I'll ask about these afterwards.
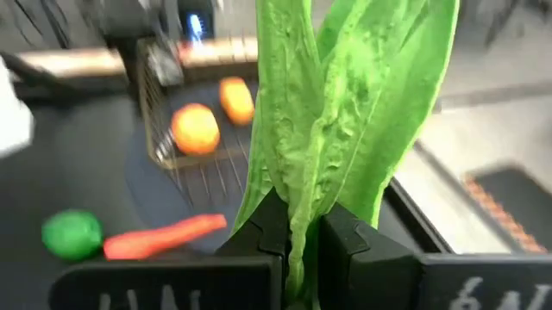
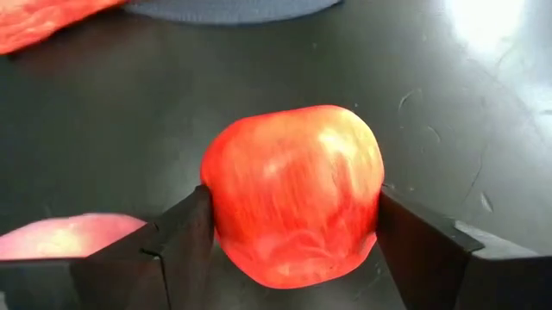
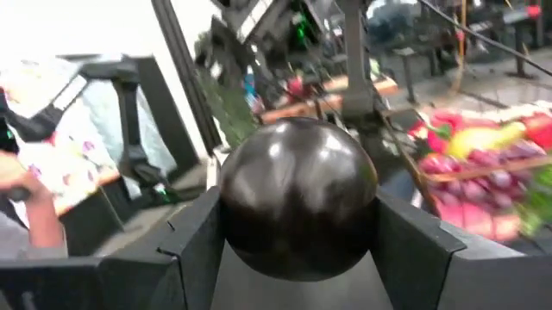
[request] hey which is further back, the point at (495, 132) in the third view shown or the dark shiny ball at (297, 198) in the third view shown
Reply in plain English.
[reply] The point at (495, 132) in the third view shown is deeper.
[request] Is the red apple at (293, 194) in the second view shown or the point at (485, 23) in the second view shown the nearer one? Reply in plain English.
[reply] The red apple at (293, 194) in the second view shown.
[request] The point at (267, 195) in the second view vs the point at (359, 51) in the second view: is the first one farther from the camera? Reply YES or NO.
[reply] NO
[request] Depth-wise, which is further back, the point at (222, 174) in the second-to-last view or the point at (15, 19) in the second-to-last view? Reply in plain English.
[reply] The point at (15, 19) in the second-to-last view.
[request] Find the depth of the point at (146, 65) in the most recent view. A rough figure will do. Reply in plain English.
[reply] That's 362 cm.
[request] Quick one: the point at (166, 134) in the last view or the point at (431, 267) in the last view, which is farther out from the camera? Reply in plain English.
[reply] The point at (166, 134) in the last view is more distant.
